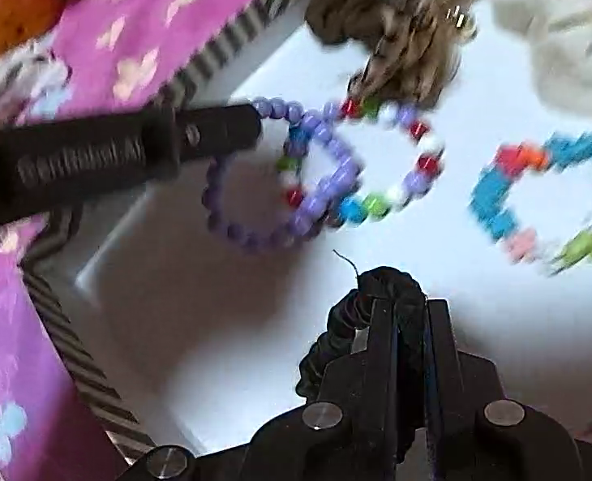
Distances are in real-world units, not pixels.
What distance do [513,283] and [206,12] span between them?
268 millimetres

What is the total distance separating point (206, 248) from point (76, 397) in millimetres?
97

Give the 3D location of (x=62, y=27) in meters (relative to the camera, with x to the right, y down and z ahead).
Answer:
(-0.231, -0.188, 0.406)

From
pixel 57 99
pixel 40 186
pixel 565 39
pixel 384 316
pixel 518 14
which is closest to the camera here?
pixel 40 186

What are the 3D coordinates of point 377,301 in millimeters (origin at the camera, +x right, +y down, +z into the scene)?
(21, 16, 130)

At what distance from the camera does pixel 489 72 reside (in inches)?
8.12

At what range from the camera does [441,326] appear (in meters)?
0.11

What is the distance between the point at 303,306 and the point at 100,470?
0.12m

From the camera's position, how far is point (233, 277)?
0.679ft

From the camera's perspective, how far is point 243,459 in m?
0.08

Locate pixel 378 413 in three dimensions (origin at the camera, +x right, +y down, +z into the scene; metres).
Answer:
(0.013, 0.030, 0.082)

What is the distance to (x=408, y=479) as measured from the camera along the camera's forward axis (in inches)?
5.84

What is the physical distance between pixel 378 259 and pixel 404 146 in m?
0.05

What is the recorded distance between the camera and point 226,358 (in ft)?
0.63

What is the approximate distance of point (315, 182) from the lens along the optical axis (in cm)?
21.2

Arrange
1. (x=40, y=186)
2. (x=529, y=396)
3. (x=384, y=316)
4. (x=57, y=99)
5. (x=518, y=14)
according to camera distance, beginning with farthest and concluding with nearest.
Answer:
(x=57, y=99)
(x=518, y=14)
(x=529, y=396)
(x=384, y=316)
(x=40, y=186)

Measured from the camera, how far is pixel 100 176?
90 millimetres

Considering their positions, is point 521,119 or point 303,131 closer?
point 521,119

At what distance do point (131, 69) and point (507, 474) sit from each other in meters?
0.32

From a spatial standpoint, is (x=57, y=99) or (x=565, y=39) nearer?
(x=565, y=39)

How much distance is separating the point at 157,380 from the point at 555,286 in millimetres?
159

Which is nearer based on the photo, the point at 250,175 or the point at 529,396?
the point at 529,396

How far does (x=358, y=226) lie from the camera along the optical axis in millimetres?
195
